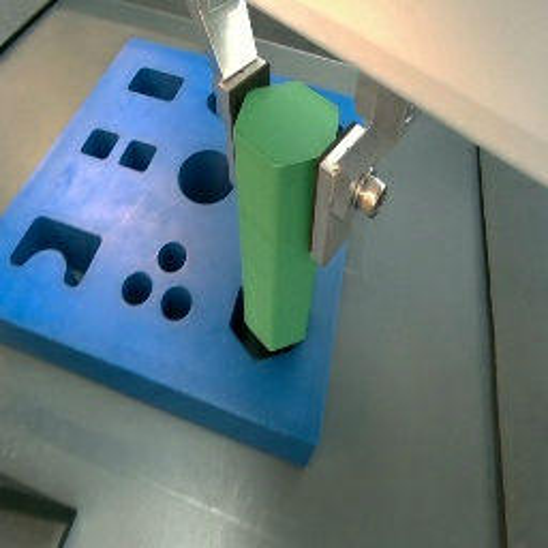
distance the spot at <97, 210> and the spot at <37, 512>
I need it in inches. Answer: Approximately 5.6 inches.
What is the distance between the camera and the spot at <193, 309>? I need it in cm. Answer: 20.3 centimeters or so.
